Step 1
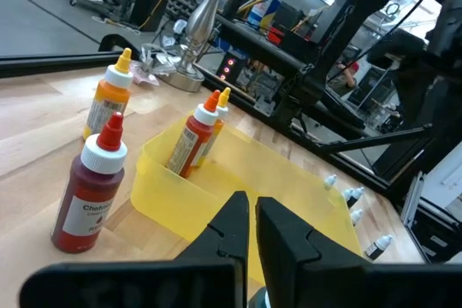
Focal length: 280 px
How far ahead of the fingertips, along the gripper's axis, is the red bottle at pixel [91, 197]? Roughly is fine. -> 0.08 m.
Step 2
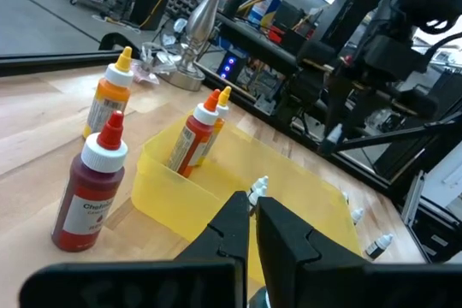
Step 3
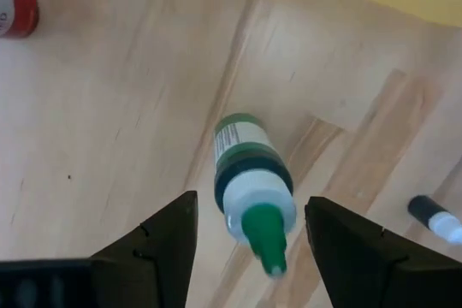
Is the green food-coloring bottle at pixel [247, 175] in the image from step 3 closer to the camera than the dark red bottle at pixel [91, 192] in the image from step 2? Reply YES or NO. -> YES.
